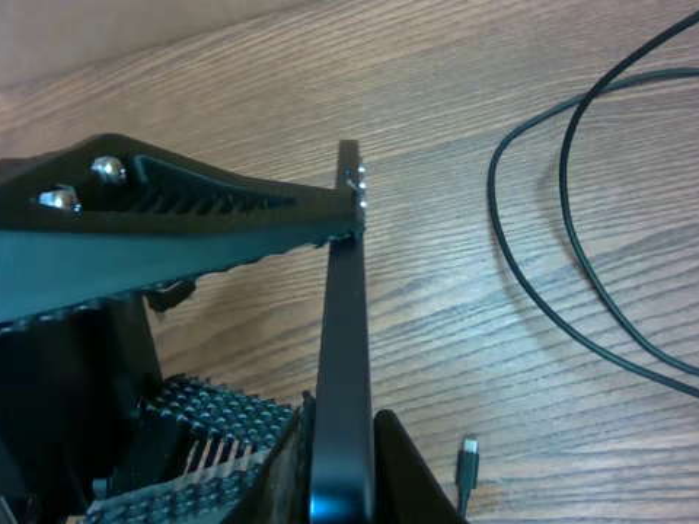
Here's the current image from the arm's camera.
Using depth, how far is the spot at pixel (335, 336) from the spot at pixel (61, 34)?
Close to 0.445 meters.
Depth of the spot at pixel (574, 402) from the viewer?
0.281 meters.
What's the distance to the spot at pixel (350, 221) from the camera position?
It's roughly 0.106 meters from the lens.
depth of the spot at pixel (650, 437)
The spot at pixel (650, 437) sits about 0.268 meters away.
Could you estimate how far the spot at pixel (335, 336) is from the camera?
Roughly 0.085 meters.
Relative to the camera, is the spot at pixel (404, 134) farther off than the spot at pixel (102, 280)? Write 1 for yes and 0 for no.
1
